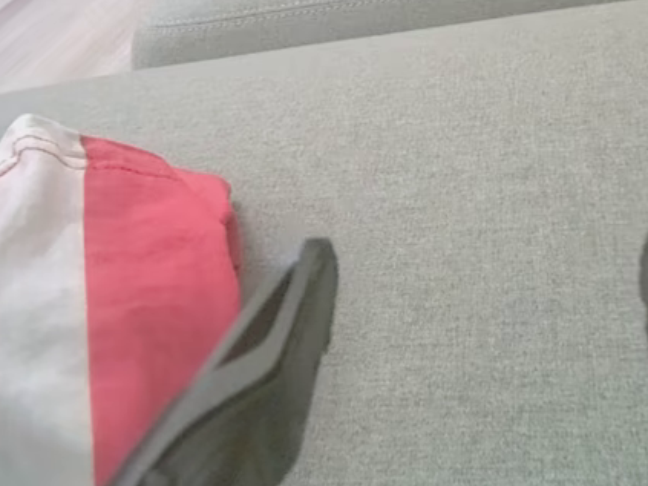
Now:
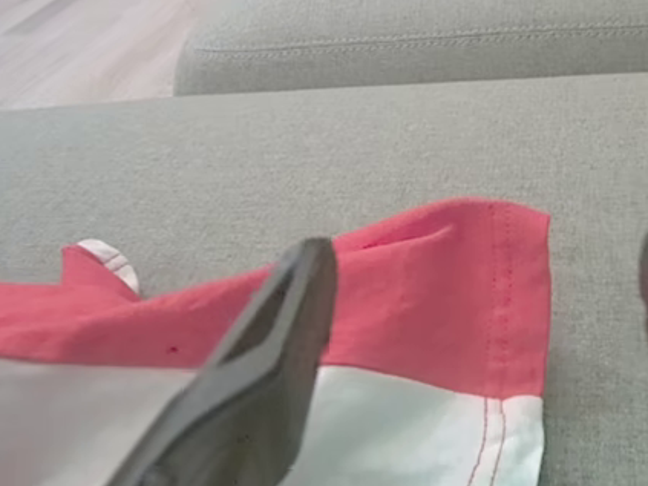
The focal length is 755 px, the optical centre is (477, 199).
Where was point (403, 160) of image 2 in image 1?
[357, 104]
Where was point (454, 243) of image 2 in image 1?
moved
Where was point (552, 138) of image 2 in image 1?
[504, 70]
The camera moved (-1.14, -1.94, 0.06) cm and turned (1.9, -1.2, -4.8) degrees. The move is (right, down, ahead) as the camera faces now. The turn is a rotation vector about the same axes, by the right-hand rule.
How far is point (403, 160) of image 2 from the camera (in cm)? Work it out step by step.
Same point in image 1: (357, 104)
Lens distortion: small
With the camera's turn undone = (357, 104) rotated by (-1.9, 1.2, 4.8) degrees = (381, 121)
Shift in y = 121 - 160 = -39 px
Pixels from centre = 121 - 199 = -78 px
Depth = (focal length × move down - pixels from centre × move ahead) / shift = (755 × (-1.94) - (-78) × 0.06) / (-39) = (-1464.7 - (-4.68)) / (-39) = -1460.02 / (-39) = 37.4 cm
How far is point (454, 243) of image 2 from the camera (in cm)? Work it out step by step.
Same point in image 1: it moved, so can't triangulate
Depth ≈ 23.2 cm
